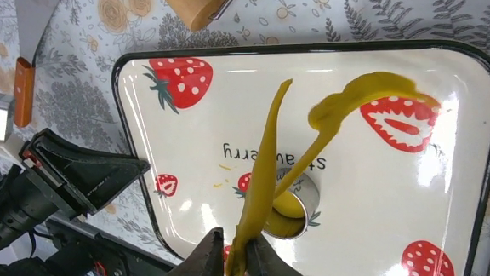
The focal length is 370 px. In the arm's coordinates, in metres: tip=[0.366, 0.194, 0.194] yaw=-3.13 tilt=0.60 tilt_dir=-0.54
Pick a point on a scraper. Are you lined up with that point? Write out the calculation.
Scraper: pixel (32, 30)
Where the gripper would land if lowered straight down: (359, 96)
Error right in the picture ~ -0.392 m
Error up in the picture ~ 0.021 m
Picture right, in the arm's axes = (cos(yaw), sin(yaw)) = (cos(-3.13), sin(-3.13)) = (-1.000, -0.012)
Picture up, in the arm's axes = (-sin(yaw), cos(yaw)) = (0.012, -1.000)
Move = error right * picture right + error up * picture up = -0.392 * (-1.000, -0.012) + 0.021 * (0.012, -1.000) = (0.392, -0.016) m
Goal = tip + move = (0.366, 0.194) + (0.392, -0.016) = (0.758, 0.178) m
Distance to move = sqrt(0.392**2 + (-0.016)**2) = 0.392 m
Lined up (within 0.02 m)? 0.392 >= 0.02, so no
